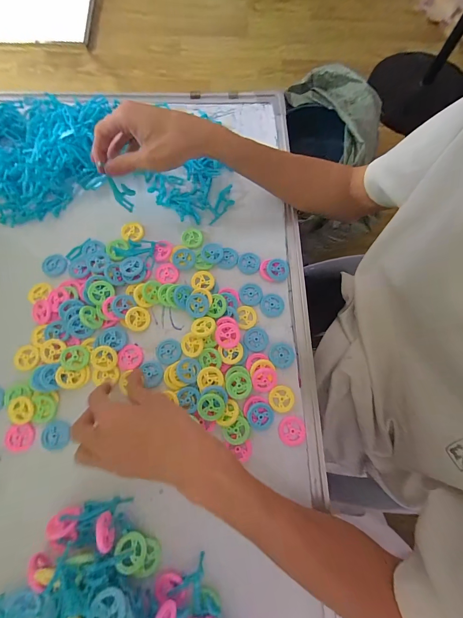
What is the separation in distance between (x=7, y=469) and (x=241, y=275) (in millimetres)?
340

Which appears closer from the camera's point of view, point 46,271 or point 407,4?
point 46,271

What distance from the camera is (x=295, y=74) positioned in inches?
45.91

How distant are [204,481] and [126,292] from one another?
0.23 meters

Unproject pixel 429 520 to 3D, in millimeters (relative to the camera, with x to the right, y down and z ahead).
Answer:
(173, 185, 244)

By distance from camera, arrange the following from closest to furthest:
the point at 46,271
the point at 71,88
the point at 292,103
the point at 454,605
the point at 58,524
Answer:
1. the point at 454,605
2. the point at 58,524
3. the point at 46,271
4. the point at 292,103
5. the point at 71,88

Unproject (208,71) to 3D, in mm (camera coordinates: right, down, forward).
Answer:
(-94, -982, 1156)

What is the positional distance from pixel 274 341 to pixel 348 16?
170.4 centimetres

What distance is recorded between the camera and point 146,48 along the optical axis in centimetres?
116.1

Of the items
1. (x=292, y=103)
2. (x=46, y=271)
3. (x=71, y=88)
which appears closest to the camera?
(x=46, y=271)

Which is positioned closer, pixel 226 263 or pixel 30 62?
pixel 226 263

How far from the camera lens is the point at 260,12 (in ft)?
4.04

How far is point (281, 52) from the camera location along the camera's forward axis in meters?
1.16

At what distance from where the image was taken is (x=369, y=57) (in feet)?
3.91

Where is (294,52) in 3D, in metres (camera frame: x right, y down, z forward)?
(0.263, -1.070, 1.168)

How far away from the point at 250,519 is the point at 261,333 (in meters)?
0.19

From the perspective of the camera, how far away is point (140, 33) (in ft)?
3.83

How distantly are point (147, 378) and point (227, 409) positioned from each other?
3.88 inches

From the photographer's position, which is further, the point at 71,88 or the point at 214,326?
the point at 71,88

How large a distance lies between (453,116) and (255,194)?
0.23 meters

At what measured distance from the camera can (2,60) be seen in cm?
112.1

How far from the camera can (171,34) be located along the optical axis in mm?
1179

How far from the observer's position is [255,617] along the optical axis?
1.088ft
